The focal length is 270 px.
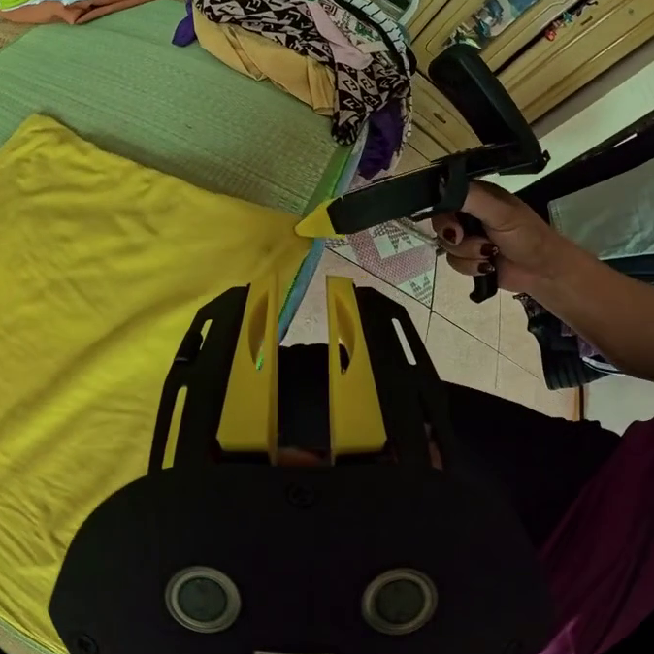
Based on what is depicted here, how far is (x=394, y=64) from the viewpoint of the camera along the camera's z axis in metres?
0.412

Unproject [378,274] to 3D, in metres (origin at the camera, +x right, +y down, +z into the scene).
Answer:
(0.252, -0.250, 1.279)

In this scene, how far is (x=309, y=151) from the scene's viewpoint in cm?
36.0

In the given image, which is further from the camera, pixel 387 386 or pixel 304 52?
pixel 304 52

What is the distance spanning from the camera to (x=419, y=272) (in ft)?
4.604

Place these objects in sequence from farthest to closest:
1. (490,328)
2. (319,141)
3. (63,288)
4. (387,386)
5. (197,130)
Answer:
(490,328) > (319,141) > (197,130) > (63,288) > (387,386)

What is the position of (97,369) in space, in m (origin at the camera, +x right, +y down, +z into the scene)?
(-0.211, 0.047, 0.197)

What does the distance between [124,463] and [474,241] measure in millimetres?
351

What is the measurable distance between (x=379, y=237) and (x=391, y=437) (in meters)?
1.346

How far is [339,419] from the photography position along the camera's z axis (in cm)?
7.2

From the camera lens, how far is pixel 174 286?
236mm

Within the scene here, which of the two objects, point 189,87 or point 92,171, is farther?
point 189,87

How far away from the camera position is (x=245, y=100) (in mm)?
326

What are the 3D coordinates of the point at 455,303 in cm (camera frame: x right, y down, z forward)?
(76.4, -12.4, 152.1)

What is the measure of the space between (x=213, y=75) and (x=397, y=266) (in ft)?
3.845

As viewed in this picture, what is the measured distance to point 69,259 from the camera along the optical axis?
0.190 m

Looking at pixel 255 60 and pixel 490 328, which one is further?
pixel 490 328

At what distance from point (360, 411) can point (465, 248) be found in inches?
6.45

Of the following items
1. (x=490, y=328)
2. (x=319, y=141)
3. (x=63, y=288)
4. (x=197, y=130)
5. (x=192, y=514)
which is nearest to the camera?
(x=192, y=514)

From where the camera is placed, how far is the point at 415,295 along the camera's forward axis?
1377 millimetres

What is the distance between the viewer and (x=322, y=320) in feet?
3.605

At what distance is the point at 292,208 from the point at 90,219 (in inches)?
9.77

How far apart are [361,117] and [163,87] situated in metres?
0.333
